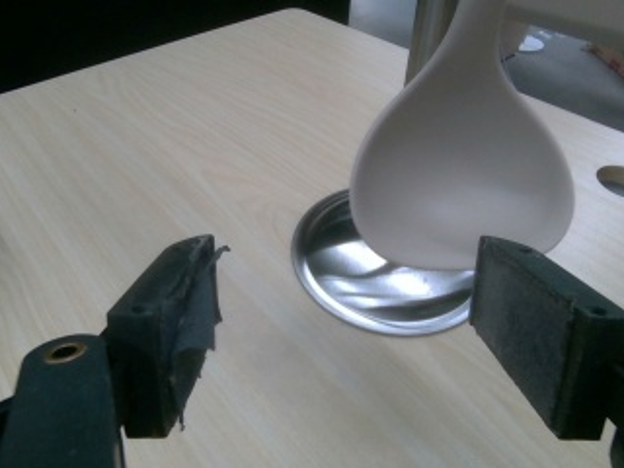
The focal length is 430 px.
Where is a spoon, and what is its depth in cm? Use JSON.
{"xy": [463, 180], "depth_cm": 17.0}
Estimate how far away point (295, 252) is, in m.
0.311
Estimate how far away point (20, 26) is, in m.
0.638
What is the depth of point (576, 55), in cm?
221.3
